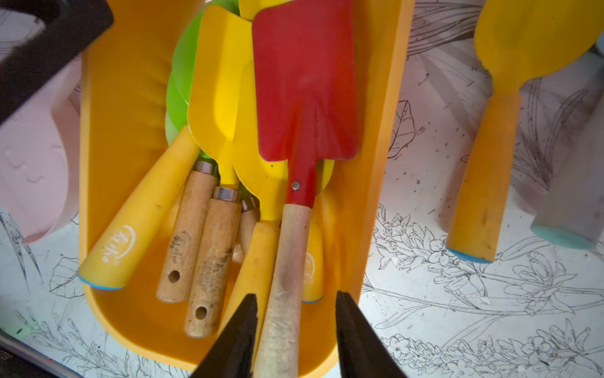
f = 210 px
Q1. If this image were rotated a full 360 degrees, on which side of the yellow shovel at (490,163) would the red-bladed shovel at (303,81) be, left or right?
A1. Left

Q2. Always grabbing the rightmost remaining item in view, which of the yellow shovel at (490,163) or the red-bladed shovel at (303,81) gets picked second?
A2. The red-bladed shovel

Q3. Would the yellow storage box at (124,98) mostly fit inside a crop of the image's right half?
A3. No

